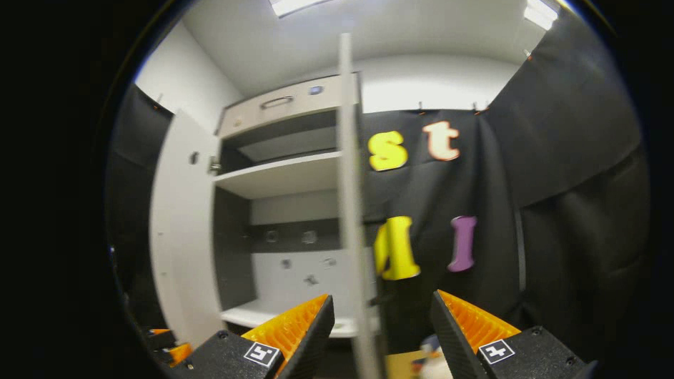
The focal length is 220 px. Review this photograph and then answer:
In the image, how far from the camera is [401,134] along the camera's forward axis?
1049mm

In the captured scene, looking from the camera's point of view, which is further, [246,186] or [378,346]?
[246,186]

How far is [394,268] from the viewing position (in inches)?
33.40

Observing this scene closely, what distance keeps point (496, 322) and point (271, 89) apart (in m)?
0.796

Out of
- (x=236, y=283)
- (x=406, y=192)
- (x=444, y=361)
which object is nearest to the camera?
(x=444, y=361)

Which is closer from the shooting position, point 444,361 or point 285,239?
point 444,361

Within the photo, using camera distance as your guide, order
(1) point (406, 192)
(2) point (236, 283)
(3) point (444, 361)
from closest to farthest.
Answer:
(3) point (444, 361) < (2) point (236, 283) < (1) point (406, 192)

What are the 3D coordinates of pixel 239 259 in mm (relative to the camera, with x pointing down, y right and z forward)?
(277, -384, 719)

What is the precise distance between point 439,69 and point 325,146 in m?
1.188

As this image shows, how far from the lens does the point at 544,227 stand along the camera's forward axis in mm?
574

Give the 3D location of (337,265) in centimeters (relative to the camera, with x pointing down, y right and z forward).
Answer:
(28.4, -0.6, 68.2)

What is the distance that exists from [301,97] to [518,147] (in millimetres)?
956

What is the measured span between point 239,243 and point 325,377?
0.603 meters

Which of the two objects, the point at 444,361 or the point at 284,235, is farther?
the point at 284,235

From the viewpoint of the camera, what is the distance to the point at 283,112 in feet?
1.846

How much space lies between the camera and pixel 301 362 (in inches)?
2.52

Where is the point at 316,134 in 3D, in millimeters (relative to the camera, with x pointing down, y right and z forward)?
(-208, -74, 691)

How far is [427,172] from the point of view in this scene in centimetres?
95.4

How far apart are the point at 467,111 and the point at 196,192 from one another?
136.9 cm

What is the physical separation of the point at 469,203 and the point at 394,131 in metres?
0.554

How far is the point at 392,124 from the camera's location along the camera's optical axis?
1068mm

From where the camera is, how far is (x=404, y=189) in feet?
3.142

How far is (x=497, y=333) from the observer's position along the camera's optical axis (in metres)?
0.058
